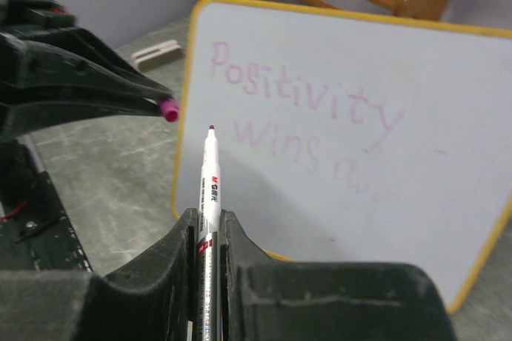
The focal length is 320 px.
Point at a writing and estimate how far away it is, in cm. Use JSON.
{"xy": [261, 80], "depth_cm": 34.4}
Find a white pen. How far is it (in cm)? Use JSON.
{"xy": [207, 336], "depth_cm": 10.1}
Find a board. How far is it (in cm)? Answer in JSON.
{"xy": [366, 107], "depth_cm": 31.1}
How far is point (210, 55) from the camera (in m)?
0.357
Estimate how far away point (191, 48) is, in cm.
36.4
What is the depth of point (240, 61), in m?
0.346
